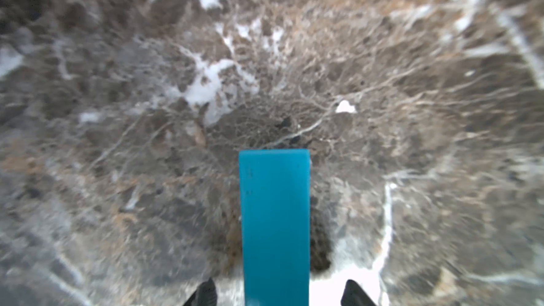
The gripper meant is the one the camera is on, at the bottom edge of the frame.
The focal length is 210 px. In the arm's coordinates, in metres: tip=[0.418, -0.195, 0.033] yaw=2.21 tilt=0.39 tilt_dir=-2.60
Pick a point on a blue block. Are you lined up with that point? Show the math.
Blue block: at (275, 233)
Spot straight below the gripper: (275, 289)
Error right in the image ≈ -0.001 m
Error up in the image ≈ 0.028 m
Image right, in the arm's axes = (cos(yaw), sin(yaw)) = (cos(2.21), sin(2.21)) = (-0.597, 0.803)
Image up, in the arm's axes = (-sin(yaw), cos(yaw)) = (-0.803, -0.597)
Move = error right · image right + error up · image up = -0.001 · (-0.597, 0.803) + 0.028 · (-0.803, -0.597) = (-0.022, -0.018) m
Target = tip + move = (0.418, -0.195) + (-0.022, -0.018) = (0.396, -0.213) m
Length of the move = √((-0.022)² + (-0.018)²) = 0.028 m
Lined up (within 0.02 m)? 0.028 ≥ 0.02, so no
